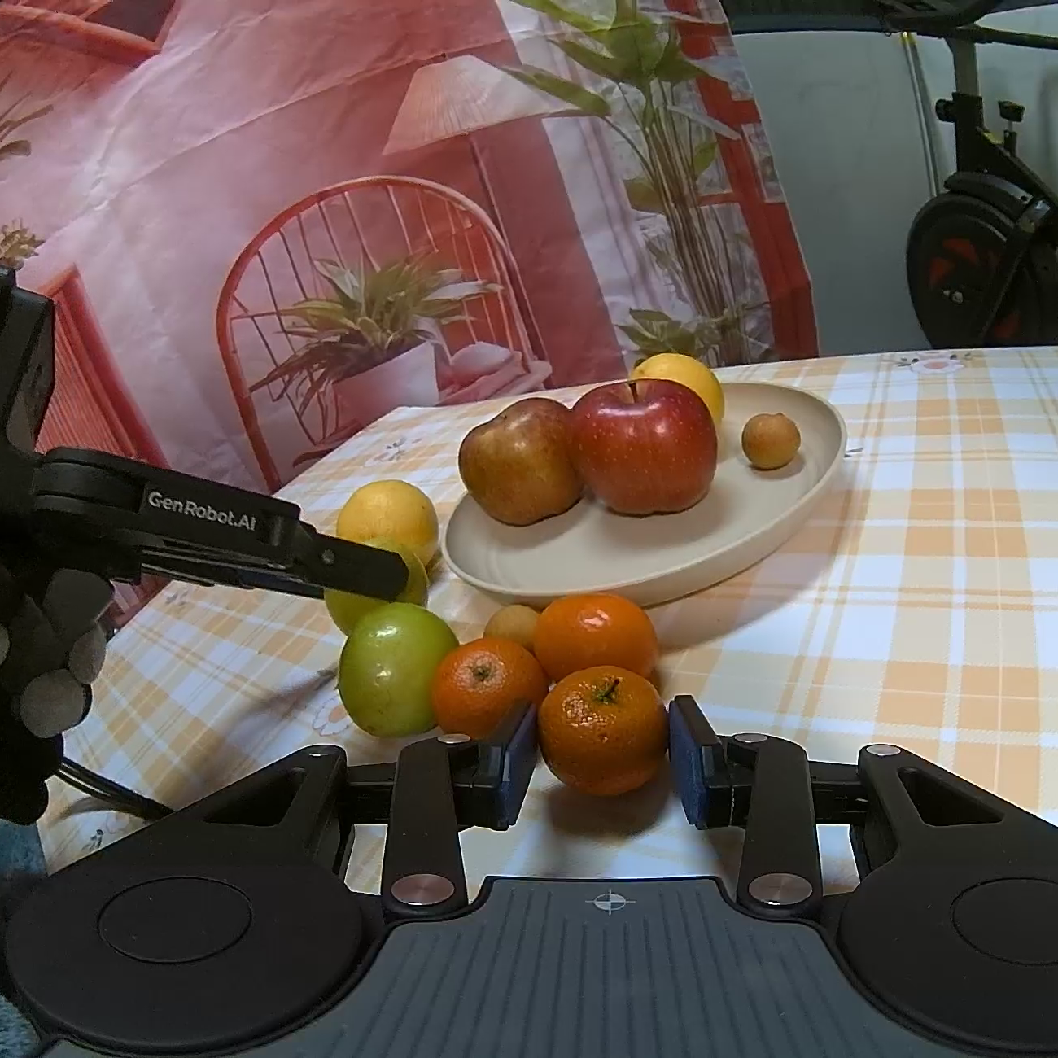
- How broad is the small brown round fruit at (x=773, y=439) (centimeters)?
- about 2.8 cm
